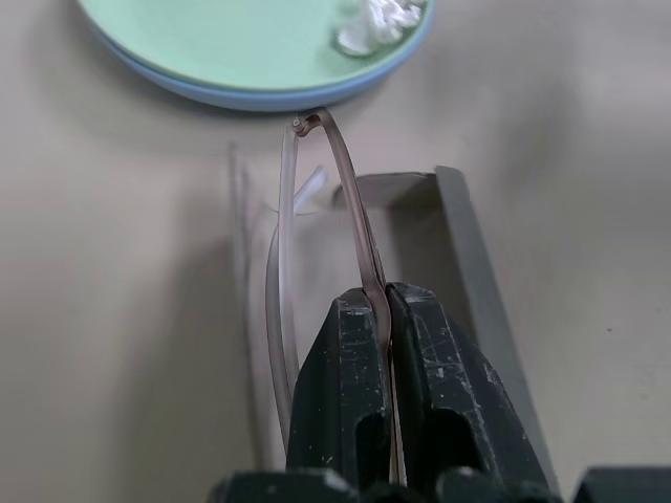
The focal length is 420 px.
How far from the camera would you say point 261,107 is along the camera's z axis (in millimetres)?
181

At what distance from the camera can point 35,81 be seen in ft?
0.643

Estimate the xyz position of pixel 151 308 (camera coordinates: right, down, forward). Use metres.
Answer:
(-0.069, 0.021, 0.155)

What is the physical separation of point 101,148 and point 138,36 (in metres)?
0.061

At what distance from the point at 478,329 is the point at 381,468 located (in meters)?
0.087

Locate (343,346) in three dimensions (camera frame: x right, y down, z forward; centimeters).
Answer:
(0.1, 1.6, 7.2)

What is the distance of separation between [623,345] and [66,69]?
0.934 ft

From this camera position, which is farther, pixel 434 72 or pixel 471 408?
pixel 434 72

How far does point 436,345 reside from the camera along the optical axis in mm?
71

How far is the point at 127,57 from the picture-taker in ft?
0.573

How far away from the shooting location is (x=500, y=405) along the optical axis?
0.063m

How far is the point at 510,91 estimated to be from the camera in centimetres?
22.3

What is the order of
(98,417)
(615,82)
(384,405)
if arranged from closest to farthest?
(384,405), (98,417), (615,82)

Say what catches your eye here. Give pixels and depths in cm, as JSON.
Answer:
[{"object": "light blue plate", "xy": [241, 99], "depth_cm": 17.4}]

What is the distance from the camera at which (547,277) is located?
17.9 centimetres

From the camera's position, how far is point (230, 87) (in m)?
0.171

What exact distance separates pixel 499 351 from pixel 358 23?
17.8 centimetres

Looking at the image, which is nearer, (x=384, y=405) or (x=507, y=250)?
(x=384, y=405)
